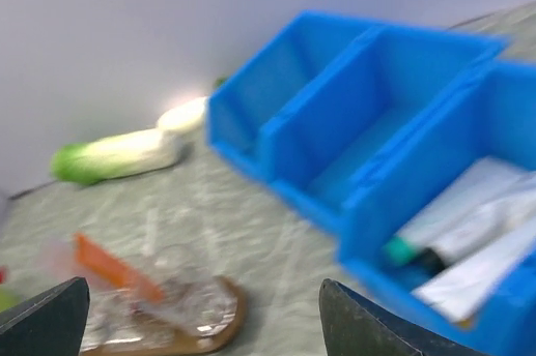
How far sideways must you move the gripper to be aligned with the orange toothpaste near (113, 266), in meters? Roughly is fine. 0.11 m to the left
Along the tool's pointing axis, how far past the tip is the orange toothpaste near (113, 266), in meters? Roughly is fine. around 0.19 m
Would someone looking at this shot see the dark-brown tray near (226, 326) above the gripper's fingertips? no
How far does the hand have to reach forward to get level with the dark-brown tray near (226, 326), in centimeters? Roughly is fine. around 14 cm
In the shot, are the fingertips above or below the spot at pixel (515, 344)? above
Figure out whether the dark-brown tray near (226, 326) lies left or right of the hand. right
